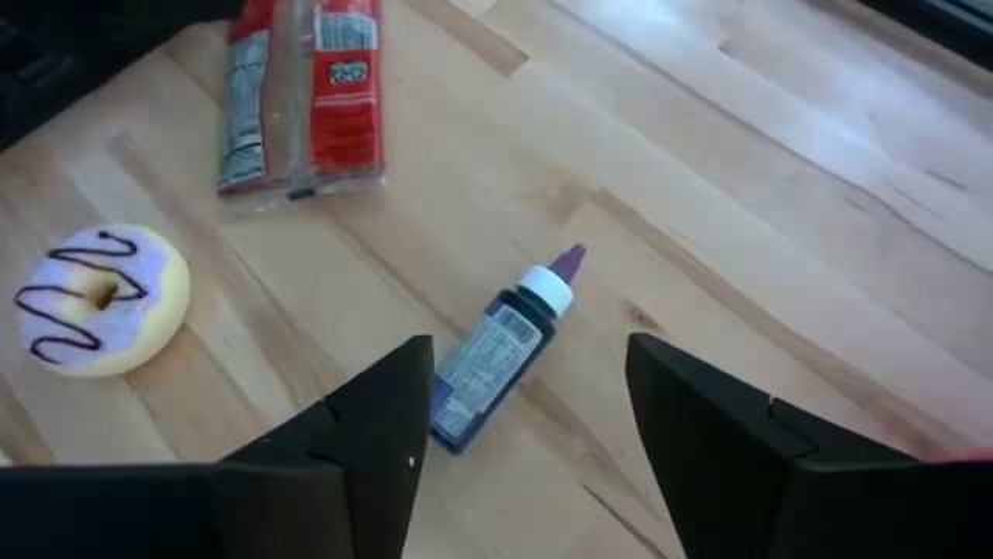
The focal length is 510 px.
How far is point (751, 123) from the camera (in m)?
0.31
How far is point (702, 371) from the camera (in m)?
0.09
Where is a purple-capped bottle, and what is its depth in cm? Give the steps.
Position in the image: (487, 362)
Opposite edges: (481, 321), (532, 361)
Size in the image = sqrt((532 - 481)^2 + (361 - 321)^2) = 65 px
Real size ≈ 3.0 cm
Depth = focal length * real size / size in the image = 510 * 3.0 / 65 = 23.5 cm
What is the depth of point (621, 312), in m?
0.27
